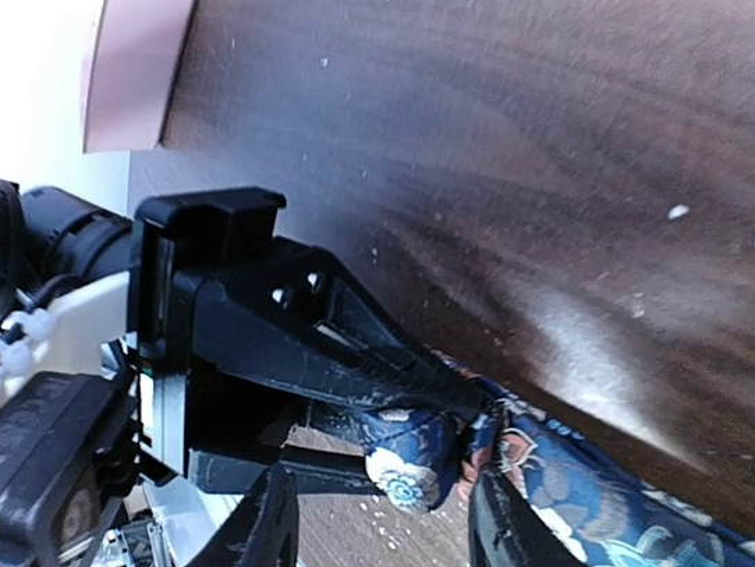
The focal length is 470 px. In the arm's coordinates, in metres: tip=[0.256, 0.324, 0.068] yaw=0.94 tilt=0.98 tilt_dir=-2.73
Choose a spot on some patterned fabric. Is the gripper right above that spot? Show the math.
Patterned fabric: pixel (612, 518)
Spot straight below the gripper: (381, 486)
Offset right in the picture ≈ 0.036 m
Offset up in the picture ≈ -0.013 m
Picture right, in the arm's axes = (cos(yaw), sin(yaw)) = (cos(0.94), sin(0.94)) = (0.590, 0.808)
Picture up, in the arm's axes = (-sin(yaw), cos(yaw)) = (-0.808, 0.590)
Move = offset right × picture right + offset up × picture up = 0.036 × (0.590, 0.808) + (-0.013) × (-0.808, 0.590) = (0.032, 0.021) m
New position = tip + move = (0.256, 0.324) + (0.032, 0.021) = (0.288, 0.345) m
Distance to move = √(0.032² + 0.021²) = 0.038 m
Lined up (within 0.02 m)? 0.038 ≥ 0.02, so no
